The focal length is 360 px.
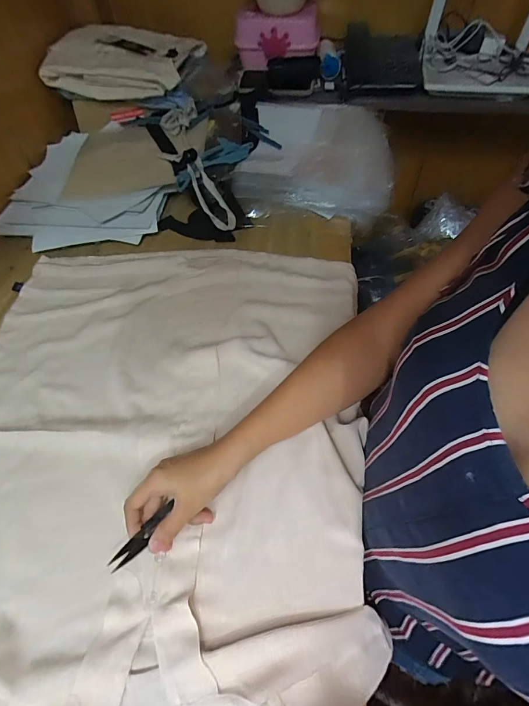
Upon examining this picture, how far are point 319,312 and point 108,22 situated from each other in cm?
79.2

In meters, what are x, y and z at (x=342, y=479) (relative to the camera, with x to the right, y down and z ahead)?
(0.084, 0.133, 0.383)

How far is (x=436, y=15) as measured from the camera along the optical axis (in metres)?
0.720

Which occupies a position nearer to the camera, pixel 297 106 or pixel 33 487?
pixel 33 487

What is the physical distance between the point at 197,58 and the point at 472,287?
2.869ft

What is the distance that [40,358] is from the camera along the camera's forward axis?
498 millimetres

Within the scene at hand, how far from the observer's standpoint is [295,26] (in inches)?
28.74

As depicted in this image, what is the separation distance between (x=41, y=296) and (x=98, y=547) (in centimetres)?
37.0

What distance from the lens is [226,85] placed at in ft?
2.517

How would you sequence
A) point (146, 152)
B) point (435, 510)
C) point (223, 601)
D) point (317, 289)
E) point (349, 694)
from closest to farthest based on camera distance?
1. point (435, 510)
2. point (349, 694)
3. point (223, 601)
4. point (317, 289)
5. point (146, 152)

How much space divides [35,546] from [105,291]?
13.33 inches

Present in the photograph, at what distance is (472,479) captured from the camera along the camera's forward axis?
0.187 meters

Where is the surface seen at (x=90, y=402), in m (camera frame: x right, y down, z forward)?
(-0.213, 0.060, 0.458)

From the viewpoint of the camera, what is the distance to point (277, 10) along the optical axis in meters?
0.703

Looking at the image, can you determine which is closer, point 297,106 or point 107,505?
point 107,505

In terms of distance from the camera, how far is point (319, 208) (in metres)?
0.609

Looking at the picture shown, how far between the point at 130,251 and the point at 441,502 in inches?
22.48

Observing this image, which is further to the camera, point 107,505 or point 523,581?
point 107,505

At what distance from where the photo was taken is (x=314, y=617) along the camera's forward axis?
1.066 ft

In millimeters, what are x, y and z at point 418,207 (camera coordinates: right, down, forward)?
(476, -448, 1082)

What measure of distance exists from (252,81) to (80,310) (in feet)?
2.038

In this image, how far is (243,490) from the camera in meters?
0.385

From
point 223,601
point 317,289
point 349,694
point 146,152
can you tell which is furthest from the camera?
point 146,152
